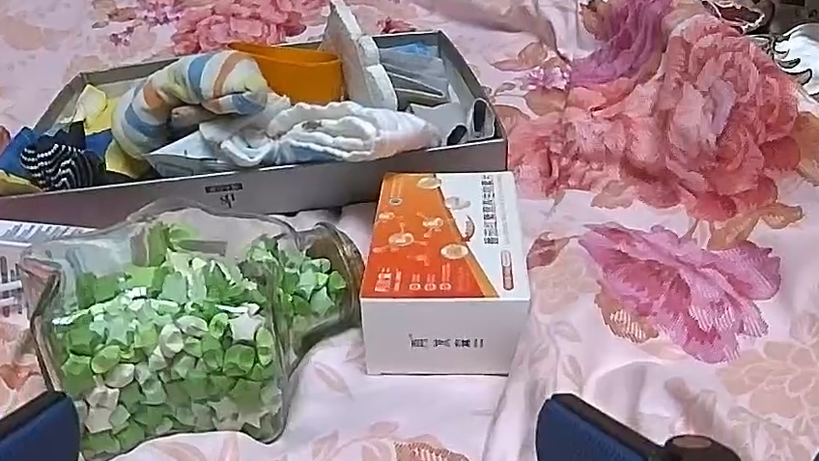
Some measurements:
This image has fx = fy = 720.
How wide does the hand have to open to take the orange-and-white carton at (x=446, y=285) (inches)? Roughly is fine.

3 in

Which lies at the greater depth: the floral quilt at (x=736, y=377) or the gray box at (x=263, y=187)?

the gray box

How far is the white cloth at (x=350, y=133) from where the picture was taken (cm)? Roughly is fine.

40 cm

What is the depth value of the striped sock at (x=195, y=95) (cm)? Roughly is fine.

44 cm

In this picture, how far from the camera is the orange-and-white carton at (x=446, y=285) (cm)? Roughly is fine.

32 cm

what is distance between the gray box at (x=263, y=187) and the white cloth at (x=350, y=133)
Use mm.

74 mm

